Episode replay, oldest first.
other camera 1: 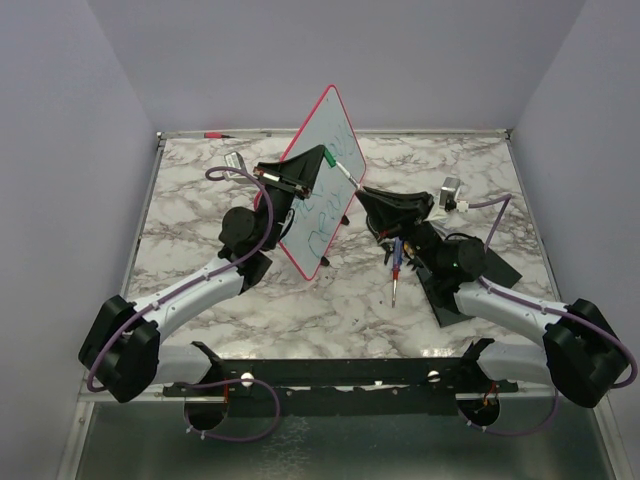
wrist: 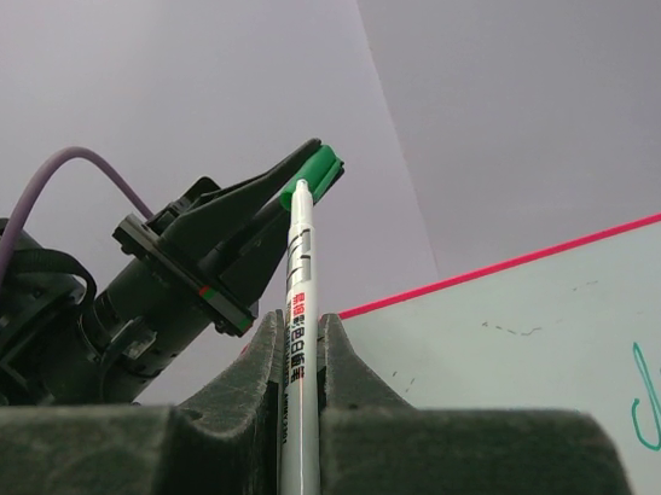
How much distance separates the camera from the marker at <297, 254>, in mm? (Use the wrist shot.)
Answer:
157
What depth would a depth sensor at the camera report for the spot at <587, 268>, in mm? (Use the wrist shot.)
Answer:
347
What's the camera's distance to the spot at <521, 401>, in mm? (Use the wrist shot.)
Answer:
328
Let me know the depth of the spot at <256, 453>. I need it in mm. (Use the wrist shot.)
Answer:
71
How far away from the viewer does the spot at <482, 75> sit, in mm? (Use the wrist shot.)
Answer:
696
